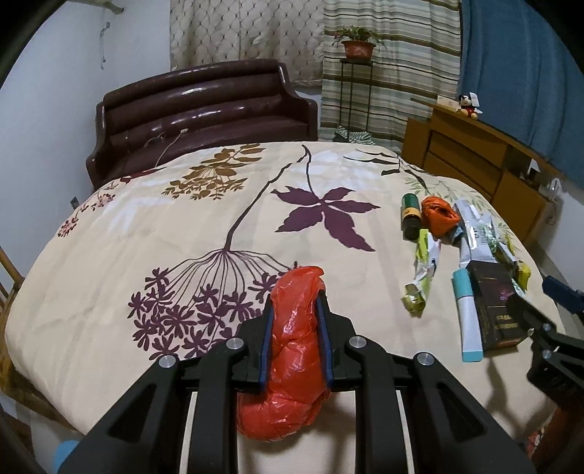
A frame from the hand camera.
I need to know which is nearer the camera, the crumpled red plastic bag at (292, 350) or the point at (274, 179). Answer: the crumpled red plastic bag at (292, 350)
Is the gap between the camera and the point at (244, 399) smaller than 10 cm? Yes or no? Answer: yes
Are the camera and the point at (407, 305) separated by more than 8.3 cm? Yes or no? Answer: yes
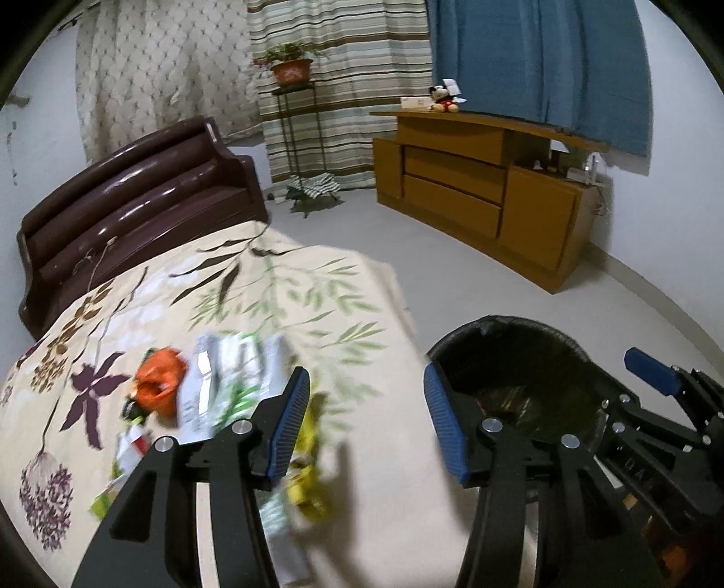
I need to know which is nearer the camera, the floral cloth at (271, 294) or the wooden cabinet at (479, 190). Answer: the floral cloth
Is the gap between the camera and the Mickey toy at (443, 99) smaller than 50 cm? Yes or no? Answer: no
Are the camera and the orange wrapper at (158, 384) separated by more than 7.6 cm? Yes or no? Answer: yes
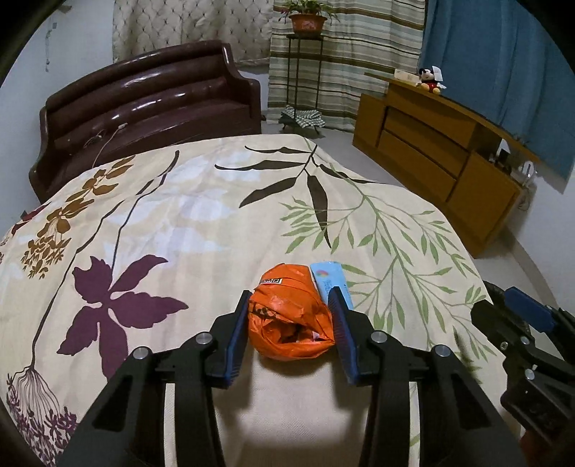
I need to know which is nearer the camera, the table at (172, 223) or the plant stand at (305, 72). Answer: the table
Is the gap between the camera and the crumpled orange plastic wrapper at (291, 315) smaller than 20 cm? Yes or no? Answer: yes
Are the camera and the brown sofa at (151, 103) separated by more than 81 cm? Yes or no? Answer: yes
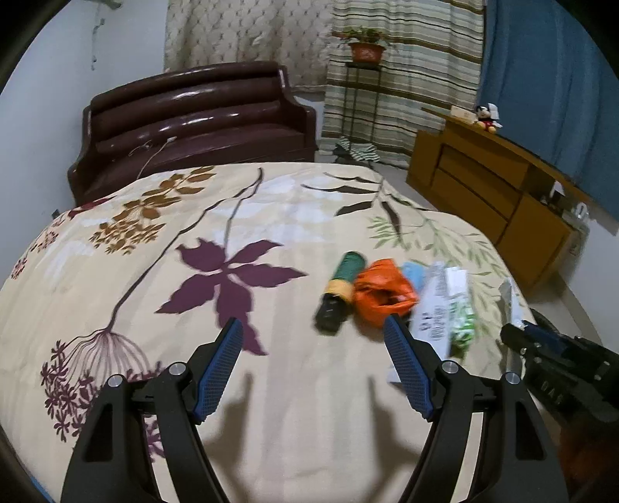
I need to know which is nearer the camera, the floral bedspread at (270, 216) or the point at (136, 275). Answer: the point at (136, 275)
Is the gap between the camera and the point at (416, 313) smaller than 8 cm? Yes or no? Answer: no
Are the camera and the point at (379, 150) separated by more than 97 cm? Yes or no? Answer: yes
